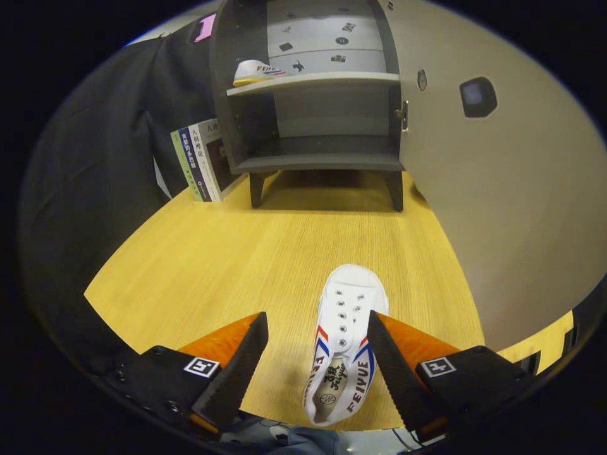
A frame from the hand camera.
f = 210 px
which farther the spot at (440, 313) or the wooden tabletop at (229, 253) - The wooden tabletop at (229, 253).
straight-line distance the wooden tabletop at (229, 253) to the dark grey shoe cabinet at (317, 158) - 10 inches.
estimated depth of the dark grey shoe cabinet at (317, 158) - 14 inches.
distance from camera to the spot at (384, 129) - 19 inches.
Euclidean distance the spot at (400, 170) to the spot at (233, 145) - 13 inches.
